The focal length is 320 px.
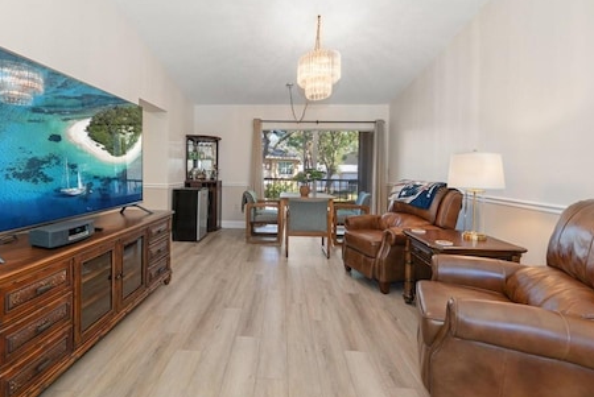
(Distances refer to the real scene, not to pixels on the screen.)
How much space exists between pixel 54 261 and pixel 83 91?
1159mm

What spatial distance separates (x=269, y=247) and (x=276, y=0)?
3.20 metres

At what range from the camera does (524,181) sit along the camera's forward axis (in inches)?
112

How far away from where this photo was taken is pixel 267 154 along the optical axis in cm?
632

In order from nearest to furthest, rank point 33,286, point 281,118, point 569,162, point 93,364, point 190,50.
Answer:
1. point 33,286
2. point 93,364
3. point 569,162
4. point 190,50
5. point 281,118

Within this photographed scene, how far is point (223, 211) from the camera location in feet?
20.1

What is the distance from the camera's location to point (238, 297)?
290 cm

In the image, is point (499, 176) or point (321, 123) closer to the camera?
point (499, 176)

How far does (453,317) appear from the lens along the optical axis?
1436 mm

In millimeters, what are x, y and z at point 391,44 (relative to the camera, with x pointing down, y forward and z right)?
(-1979, 4038, 1166)

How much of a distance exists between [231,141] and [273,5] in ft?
10.2

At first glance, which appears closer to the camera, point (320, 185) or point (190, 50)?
point (190, 50)

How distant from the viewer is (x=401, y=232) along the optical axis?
313cm

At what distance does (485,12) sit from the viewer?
10.7ft

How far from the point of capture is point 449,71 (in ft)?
13.0

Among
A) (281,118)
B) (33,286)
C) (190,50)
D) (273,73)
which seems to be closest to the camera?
(33,286)

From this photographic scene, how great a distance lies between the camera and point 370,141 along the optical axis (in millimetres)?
6329

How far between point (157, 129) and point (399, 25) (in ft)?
11.7

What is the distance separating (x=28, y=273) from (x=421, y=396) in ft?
6.60

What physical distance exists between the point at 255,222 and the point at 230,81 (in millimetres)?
2277

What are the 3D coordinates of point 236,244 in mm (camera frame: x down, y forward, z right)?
(669, 4820, -942)

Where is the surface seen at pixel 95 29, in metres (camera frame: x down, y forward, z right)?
(-1.58, 2.66, -1.89)

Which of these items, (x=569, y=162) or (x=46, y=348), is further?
(x=569, y=162)
